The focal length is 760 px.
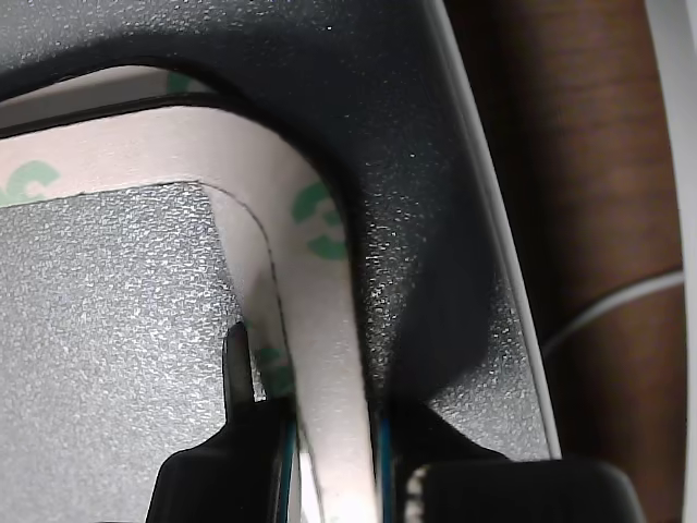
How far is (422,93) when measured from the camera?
0.103 m

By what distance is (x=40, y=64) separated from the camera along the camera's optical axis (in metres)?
0.099

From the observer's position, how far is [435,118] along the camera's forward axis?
10.5 cm

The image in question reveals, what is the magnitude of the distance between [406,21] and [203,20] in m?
0.028

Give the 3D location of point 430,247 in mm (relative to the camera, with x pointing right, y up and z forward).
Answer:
(11, 5, 116)

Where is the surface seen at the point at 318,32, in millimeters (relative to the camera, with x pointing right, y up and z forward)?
(-6, 34, 99)

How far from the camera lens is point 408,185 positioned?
0.363 ft

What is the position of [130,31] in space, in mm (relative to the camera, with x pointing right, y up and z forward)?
(-33, 35, 97)

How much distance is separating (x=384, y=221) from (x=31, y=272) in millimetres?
62

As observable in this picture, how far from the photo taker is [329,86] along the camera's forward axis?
10.3cm

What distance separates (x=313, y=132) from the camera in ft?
0.348

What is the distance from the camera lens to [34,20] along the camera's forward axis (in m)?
0.096

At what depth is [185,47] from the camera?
0.323 feet

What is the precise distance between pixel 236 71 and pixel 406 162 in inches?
1.11

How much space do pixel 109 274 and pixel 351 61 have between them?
2.10 inches

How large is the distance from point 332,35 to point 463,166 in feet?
0.090

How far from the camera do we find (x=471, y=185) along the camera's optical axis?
0.364 ft

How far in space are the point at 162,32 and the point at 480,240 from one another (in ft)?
0.189
